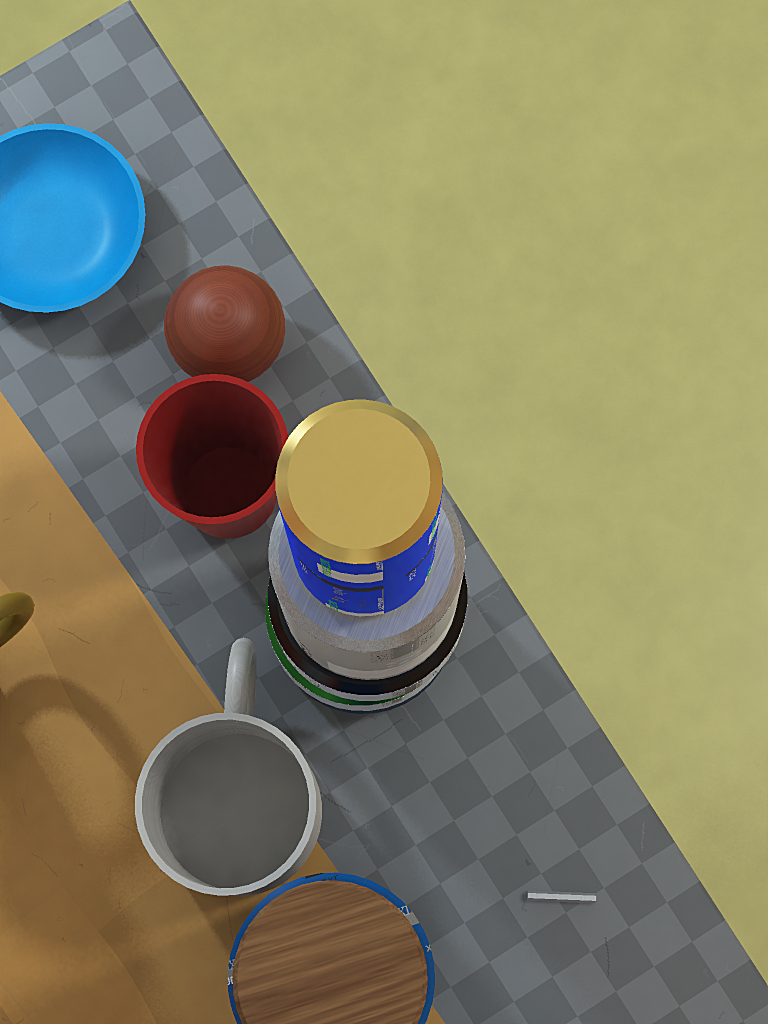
Give the 3D distance separating the bowl @ (64,217) and the ball @ (224,323). No need to be exact.
=> 0.12 m
What's the distance between the spot at pixel (590,957) and the spot at pixel (397,648)? No need to be exact.
=> 0.25 m
Give me the range from the camera to the cup @ (213,453). No need to be exact.
=> 1.05 m
how far between the spot at pixel (321,489) and the cup @ (213,453)
No need to be exact.
=> 0.36 m
Straight-line distance, the spot at pixel (317,471) to the spot at pixel (273,919)? No need to be exact.
=> 0.25 m
